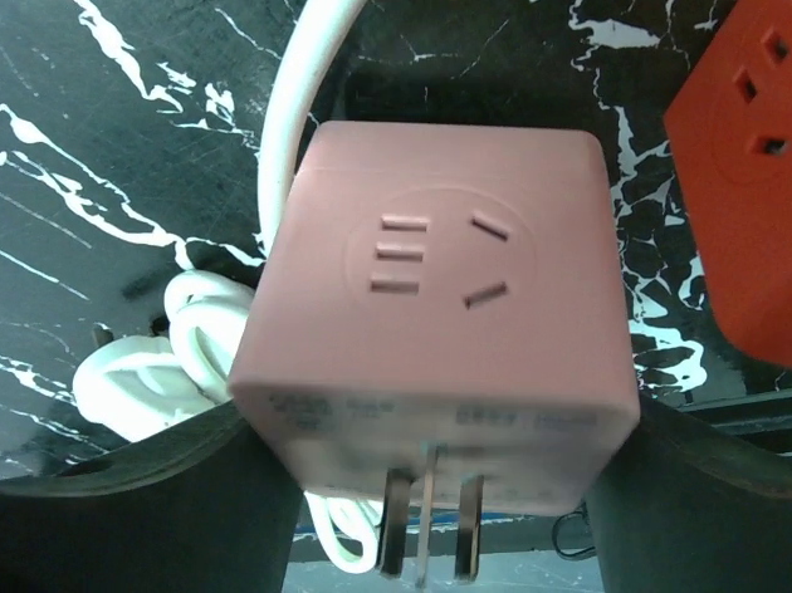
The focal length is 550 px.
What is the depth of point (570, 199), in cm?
9.2
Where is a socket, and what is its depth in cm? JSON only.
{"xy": [436, 336], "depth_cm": 8.0}
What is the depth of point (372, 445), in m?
0.092
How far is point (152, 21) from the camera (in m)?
0.106
